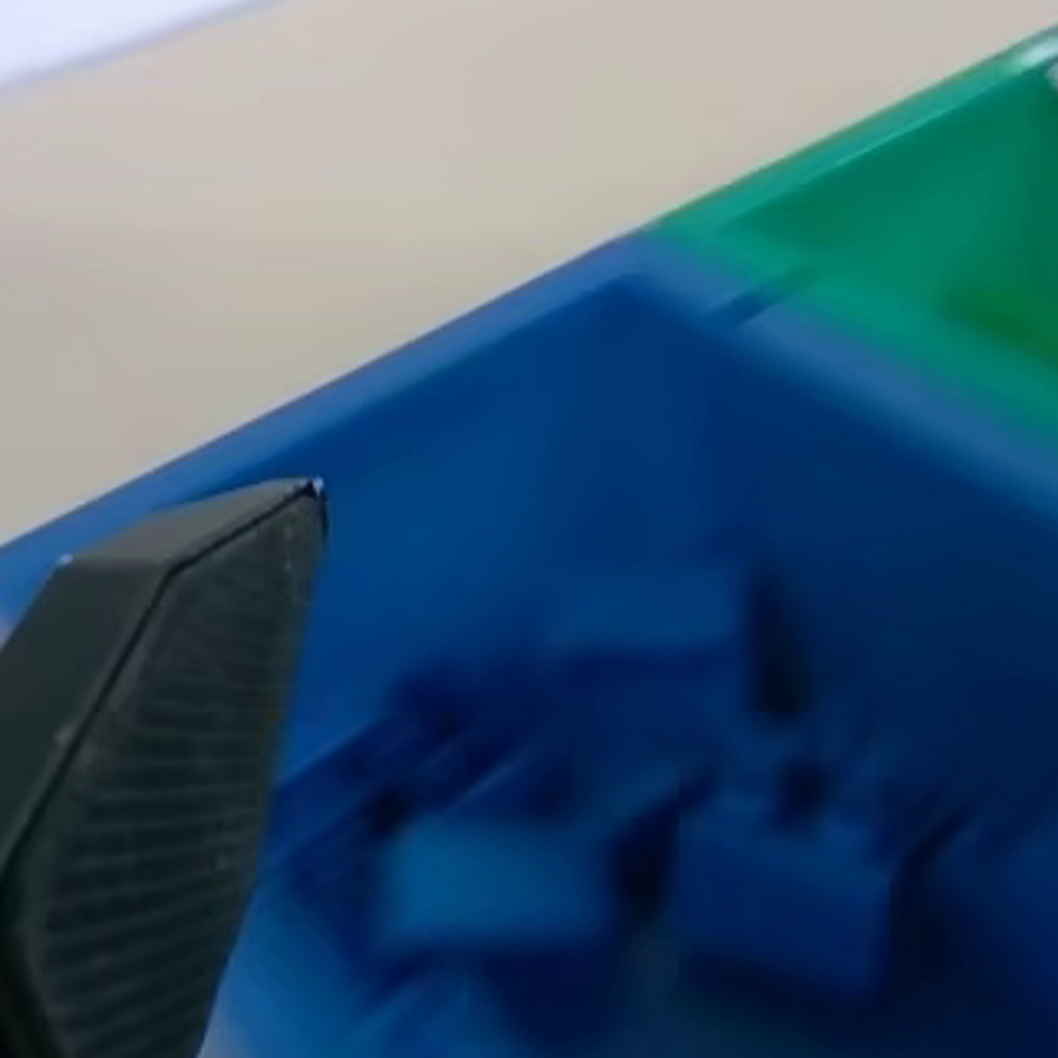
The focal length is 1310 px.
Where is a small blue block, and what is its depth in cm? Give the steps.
Position in the image: (565, 911)
Edge pixels: (380, 886), (611, 886)
Apparent size = 611 - 380 = 231 px
Actual size: about 3.3 cm
Distance from the camera = focal length * actual size / apparent size = 1310 * 3.3 / 231 = 18.7 cm
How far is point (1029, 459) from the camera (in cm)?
17.0
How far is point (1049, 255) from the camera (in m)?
0.28
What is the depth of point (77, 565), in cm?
7.6
